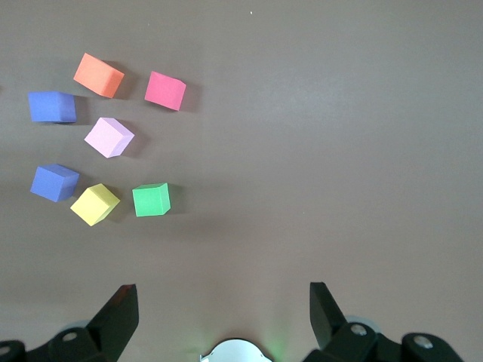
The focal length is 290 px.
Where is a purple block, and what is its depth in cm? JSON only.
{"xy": [109, 137], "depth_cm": 60.0}
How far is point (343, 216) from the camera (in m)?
0.681
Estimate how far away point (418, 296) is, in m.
0.711
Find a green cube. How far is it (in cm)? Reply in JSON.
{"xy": [152, 197], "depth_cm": 62.2}
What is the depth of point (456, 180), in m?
0.661
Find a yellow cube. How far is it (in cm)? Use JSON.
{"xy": [96, 201], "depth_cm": 62.5}
